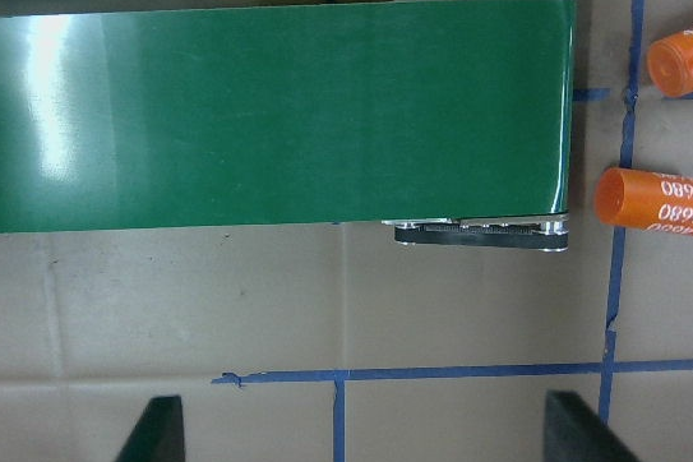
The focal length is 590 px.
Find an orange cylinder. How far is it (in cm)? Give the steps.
Pixel: (633, 198)
Opposite edges: (655, 230), (663, 174)
Size in pixels = sqrt((663 - 655)^2 + (230 - 174)^2) = 57 px
Real size ≈ 4.4 cm
Depth = focal length * real size / size in pixels = 590 * 4.4 / 57 = 45.5 cm
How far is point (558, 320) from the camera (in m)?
0.517
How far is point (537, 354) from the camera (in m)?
0.523
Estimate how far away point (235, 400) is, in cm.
52.7
